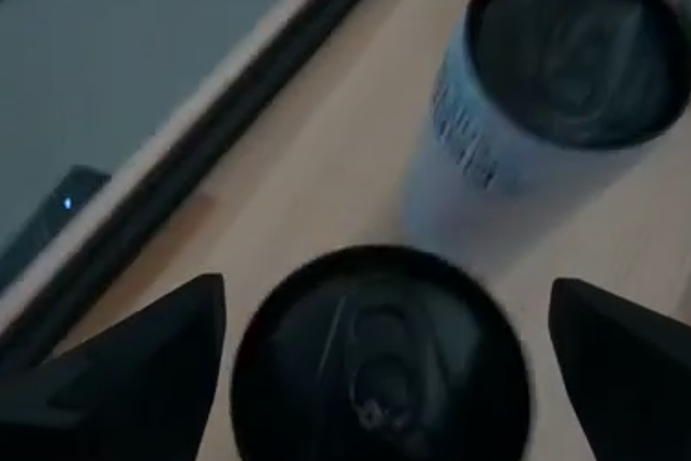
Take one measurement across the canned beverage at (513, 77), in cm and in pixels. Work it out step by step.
Physical size ≈ 4.6 cm
Endpoints: (468, 7), (577, 178)
Size in the image = √((577 - 468)² + (178 - 7)²) = 203 px
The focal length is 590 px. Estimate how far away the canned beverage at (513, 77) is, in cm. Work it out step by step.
Depth = focal length × physical size / size in the image = 590 × 4.6 / 203 = 13.4 cm
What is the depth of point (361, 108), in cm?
30.0
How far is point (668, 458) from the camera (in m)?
0.08
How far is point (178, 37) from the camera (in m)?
1.38
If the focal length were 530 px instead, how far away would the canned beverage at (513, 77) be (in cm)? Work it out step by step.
Depth = focal length × physical size / size in the image = 530 × 4.6 / 203 = 12.0 cm
